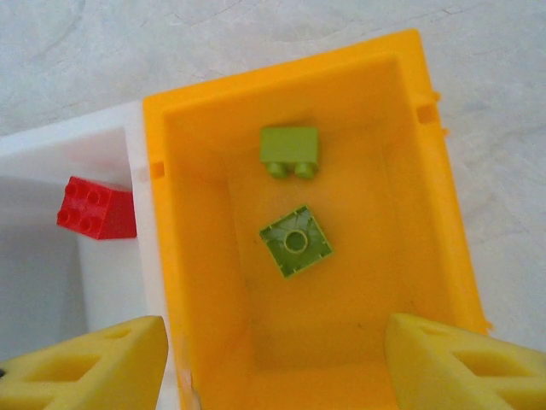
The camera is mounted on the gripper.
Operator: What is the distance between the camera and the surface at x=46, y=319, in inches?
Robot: 8.1 inches from the camera.
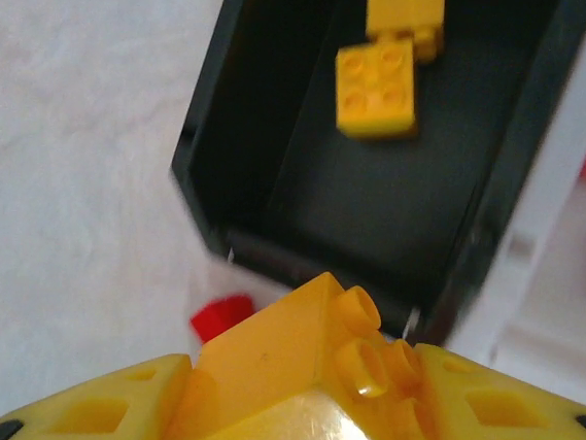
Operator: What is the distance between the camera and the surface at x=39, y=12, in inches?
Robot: 12.1 inches from the camera.
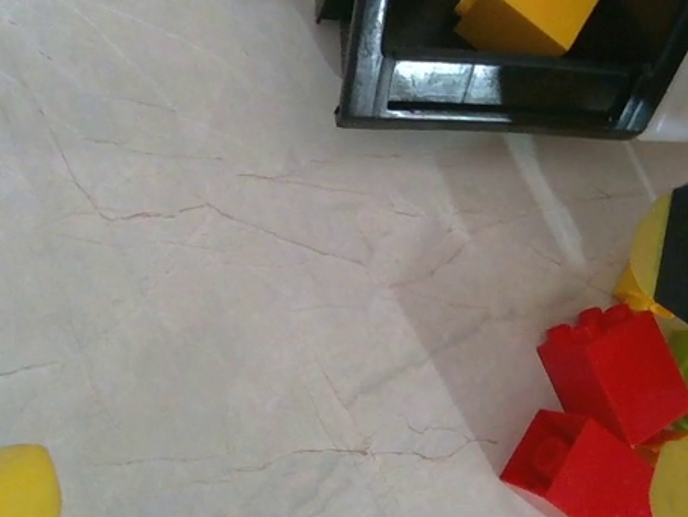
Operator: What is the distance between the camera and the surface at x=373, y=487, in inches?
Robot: 8.2 inches from the camera.
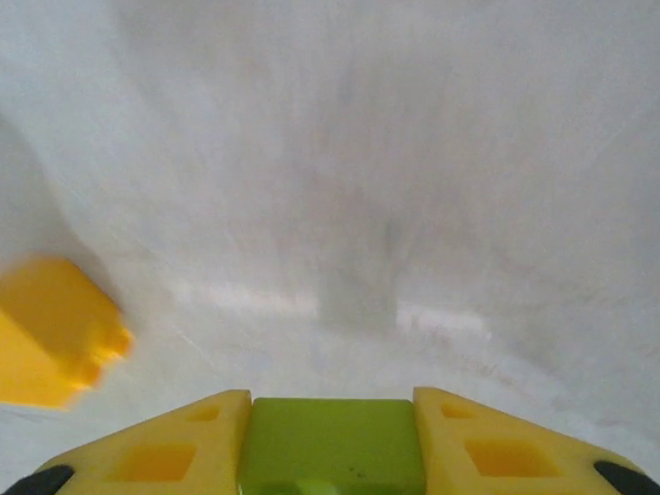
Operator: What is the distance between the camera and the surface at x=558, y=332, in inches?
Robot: 5.2 inches from the camera.
